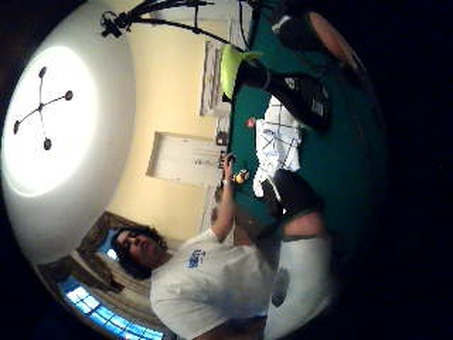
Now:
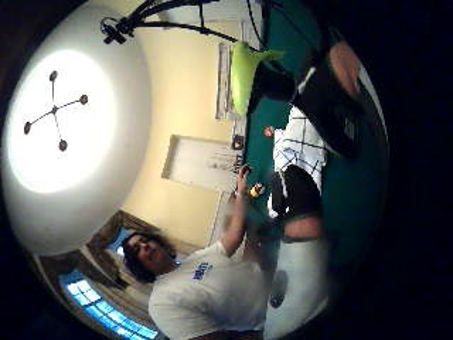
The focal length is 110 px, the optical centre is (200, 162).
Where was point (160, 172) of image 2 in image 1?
[145, 170]
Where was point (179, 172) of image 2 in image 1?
[164, 169]
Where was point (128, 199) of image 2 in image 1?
[113, 199]
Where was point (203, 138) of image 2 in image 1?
[187, 135]
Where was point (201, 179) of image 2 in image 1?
[187, 175]
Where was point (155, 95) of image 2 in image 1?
[139, 92]
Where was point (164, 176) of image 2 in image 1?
[149, 174]
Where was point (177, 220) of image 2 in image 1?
[165, 218]
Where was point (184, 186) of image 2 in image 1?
[170, 183]
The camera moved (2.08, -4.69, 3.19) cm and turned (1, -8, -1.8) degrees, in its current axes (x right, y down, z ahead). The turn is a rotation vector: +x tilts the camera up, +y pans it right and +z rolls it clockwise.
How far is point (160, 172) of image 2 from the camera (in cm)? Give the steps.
Same point in image 1: (145, 170)
Lens distortion: small
With the camera's turn undone = (145, 170) rotated by (-1, 8, 1.8) degrees = (163, 170)
Shift in x = 163 - 160 = 3 px, too small to triangulate
Depth by eye ≈ 350.4 cm
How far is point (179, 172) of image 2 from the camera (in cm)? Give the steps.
Same point in image 1: (164, 169)
Lens distortion: small
With the camera's turn undone = (164, 169) rotated by (-1, 8, 1.8) degrees = (180, 170)
Shift in y = 170 - 172 = -2 px, too small to triangulate
Depth by eye ≈ 343.7 cm
